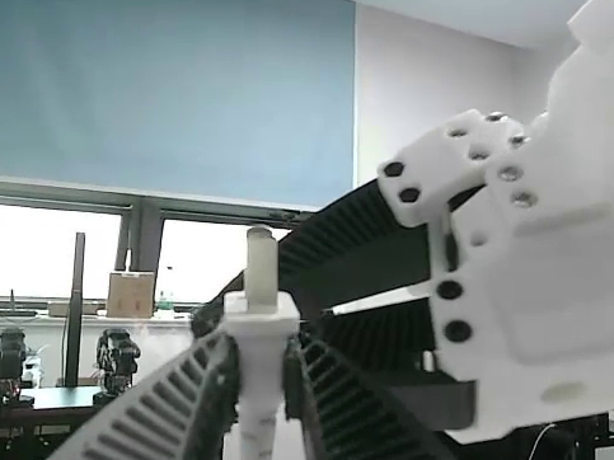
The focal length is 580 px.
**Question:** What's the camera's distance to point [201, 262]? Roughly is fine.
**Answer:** It's roughly 223 cm from the lens.

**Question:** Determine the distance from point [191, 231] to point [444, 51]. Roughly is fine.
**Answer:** That's roughly 146 cm.

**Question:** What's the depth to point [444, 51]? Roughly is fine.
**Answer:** Point [444, 51] sits about 272 cm away.

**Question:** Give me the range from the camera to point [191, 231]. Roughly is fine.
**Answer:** It's roughly 222 cm from the lens.

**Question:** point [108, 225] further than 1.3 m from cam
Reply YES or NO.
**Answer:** YES

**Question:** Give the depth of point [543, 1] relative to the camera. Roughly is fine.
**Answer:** About 255 cm.

